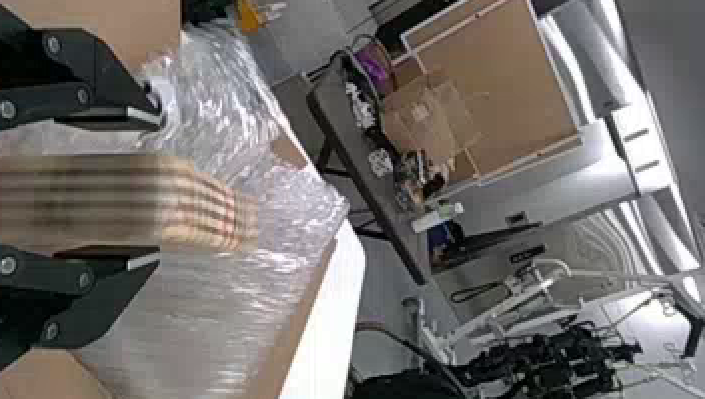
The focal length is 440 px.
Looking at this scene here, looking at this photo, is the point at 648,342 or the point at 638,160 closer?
the point at 638,160

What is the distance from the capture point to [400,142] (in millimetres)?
1816

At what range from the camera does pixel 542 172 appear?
5.17 metres

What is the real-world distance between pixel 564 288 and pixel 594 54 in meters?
2.37

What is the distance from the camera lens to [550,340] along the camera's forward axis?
271.9 cm

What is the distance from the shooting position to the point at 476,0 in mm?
3050

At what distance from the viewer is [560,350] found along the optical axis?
2.67 m

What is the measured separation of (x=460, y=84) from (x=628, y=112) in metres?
1.57

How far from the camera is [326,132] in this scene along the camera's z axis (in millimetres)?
1274

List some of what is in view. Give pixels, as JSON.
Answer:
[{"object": "plaid box", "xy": [74, 196]}]

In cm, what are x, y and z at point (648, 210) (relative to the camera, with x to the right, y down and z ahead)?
(288.8, 10.4, 433.0)

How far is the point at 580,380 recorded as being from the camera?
2.82m

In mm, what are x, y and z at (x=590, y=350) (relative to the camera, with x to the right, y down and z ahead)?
(1387, 881, 2603)

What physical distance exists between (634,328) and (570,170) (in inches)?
74.26

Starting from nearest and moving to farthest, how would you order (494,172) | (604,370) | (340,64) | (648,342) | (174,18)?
1. (174,18)
2. (340,64)
3. (604,370)
4. (494,172)
5. (648,342)

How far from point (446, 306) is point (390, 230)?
124.93 inches

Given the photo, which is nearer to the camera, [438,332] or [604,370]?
[604,370]

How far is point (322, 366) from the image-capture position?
0.57 meters
